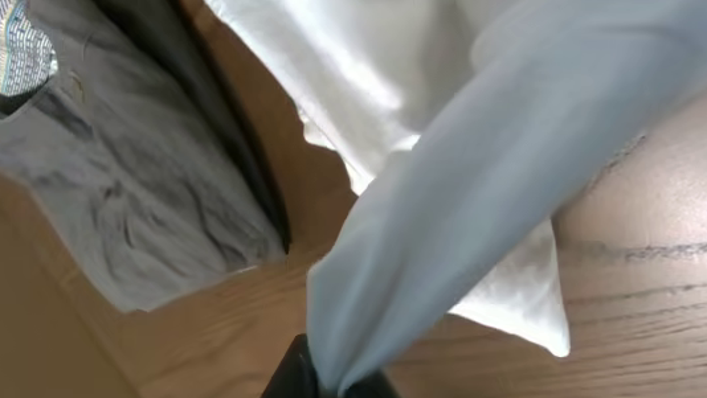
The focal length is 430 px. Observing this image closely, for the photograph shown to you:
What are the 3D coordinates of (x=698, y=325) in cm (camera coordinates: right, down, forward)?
(15.9, 5.9, 20.5)

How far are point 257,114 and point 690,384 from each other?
284 mm

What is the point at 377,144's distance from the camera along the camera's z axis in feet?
0.754

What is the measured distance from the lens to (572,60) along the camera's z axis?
0.552ft

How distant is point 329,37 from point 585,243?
0.163 m

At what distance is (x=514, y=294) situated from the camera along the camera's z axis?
22.1 cm

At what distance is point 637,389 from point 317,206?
211 millimetres

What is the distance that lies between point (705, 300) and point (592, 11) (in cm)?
13.8

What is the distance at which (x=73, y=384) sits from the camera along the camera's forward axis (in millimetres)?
637

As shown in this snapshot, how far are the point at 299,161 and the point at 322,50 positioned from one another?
87 mm

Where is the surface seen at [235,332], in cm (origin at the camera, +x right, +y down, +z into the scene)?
(-12.2, 13.7, 43.1)

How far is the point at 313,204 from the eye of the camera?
0.985 feet

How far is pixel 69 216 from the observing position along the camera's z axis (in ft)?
1.296

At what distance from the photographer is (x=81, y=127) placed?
12.21 inches

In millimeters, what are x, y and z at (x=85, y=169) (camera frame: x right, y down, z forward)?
(-232, -25, 357)

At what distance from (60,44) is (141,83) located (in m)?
0.050

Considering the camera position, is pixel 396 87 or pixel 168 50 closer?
pixel 396 87

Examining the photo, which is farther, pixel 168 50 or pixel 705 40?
pixel 168 50

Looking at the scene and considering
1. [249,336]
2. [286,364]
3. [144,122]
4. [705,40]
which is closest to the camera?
[286,364]

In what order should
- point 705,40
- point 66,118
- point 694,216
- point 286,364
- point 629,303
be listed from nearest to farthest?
point 286,364, point 705,40, point 694,216, point 629,303, point 66,118

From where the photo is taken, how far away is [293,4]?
219 millimetres

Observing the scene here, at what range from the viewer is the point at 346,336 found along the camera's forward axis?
0.306 ft

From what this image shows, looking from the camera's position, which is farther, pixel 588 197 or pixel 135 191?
pixel 135 191
